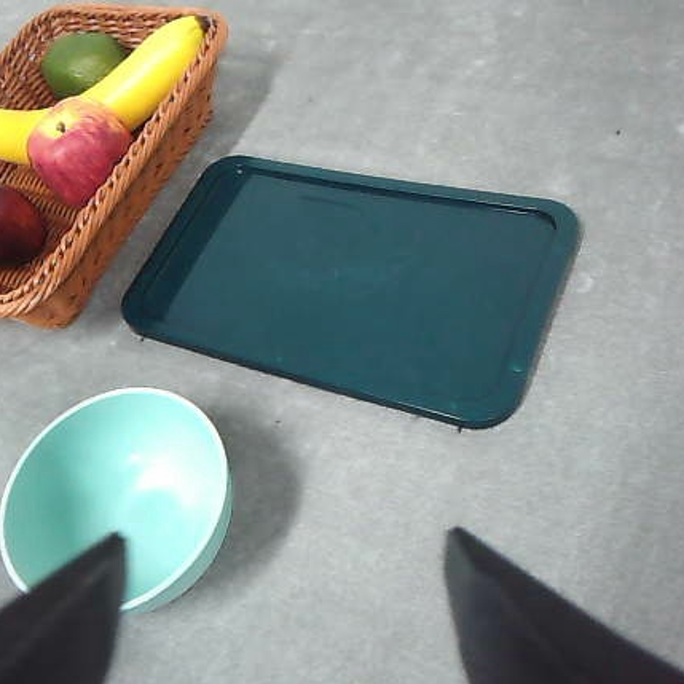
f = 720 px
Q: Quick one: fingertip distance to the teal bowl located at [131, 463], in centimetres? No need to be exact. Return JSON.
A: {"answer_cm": 30}
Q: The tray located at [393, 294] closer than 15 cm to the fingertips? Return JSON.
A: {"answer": false}
